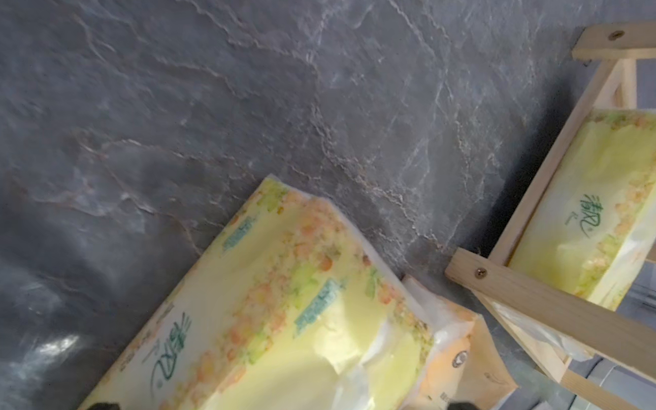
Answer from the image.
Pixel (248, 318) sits 9.1 centimeters from the camera.
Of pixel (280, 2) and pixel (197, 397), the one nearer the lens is pixel (197, 397).
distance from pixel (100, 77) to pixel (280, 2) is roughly 6.2 centimeters
